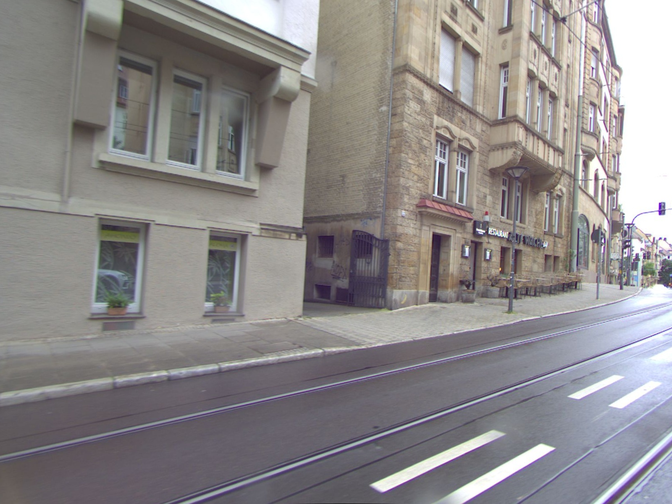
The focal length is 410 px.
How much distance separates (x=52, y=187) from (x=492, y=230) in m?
14.6

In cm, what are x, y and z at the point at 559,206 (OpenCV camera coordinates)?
(1240, -240, 2258)

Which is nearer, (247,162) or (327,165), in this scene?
(247,162)

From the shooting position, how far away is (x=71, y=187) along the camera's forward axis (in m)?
7.36

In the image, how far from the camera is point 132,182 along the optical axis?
25.9 ft

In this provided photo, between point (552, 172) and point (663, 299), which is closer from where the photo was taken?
point (663, 299)

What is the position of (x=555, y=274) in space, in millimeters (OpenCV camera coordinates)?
(9897, 971, 18369)

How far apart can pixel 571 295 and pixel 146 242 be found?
16.2m

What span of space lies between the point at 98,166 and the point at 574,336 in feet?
31.4

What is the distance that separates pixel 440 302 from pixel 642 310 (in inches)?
245

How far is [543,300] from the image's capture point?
14597 mm

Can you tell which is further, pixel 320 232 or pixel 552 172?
pixel 552 172

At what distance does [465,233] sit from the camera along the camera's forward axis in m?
15.1

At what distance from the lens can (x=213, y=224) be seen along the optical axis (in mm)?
8725

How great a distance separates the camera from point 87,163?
24.4 feet

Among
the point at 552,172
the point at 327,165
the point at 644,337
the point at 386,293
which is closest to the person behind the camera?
the point at 644,337

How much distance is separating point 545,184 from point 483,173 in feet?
16.3

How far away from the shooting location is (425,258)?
1329 cm

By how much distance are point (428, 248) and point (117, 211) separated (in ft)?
30.2

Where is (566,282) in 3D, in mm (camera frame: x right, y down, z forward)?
(12690, 1588, 22374)

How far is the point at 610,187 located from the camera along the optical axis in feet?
127

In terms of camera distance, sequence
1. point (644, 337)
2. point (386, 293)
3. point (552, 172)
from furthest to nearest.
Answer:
1. point (552, 172)
2. point (386, 293)
3. point (644, 337)

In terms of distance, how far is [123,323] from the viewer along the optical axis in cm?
801
